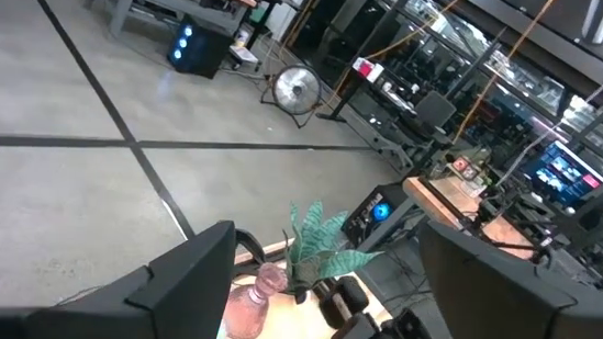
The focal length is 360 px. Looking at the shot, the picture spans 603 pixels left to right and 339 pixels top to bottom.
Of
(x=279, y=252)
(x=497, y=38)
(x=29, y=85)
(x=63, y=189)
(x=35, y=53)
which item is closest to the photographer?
(x=279, y=252)

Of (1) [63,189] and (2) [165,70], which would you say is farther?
(2) [165,70]

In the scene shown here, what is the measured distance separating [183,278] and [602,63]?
4.67 meters

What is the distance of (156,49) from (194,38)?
560mm

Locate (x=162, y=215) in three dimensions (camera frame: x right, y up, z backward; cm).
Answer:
(-74.3, -24.6, -187.9)

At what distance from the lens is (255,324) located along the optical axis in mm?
438

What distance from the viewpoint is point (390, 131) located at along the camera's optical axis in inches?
193.22

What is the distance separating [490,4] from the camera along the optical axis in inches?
150.83

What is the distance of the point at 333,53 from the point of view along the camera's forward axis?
4.57 m

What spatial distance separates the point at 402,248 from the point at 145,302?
3.17 metres

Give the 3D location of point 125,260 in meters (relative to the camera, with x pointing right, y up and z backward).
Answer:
(-0.780, -0.405, -1.554)

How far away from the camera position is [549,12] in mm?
3619

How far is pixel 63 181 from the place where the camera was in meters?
1.68

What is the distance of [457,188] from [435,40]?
228.5 cm

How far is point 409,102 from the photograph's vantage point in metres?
4.30

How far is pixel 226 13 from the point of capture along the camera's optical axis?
3.48 meters

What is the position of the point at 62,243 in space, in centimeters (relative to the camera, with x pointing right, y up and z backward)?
(-98.7, -30.3, -143.6)

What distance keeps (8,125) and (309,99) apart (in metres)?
3.04

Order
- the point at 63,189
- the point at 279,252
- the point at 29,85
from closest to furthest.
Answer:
1. the point at 279,252
2. the point at 63,189
3. the point at 29,85

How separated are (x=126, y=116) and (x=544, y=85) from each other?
4.05m

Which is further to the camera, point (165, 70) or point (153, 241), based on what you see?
point (165, 70)

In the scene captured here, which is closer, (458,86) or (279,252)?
(279,252)

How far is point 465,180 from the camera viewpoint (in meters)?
2.52
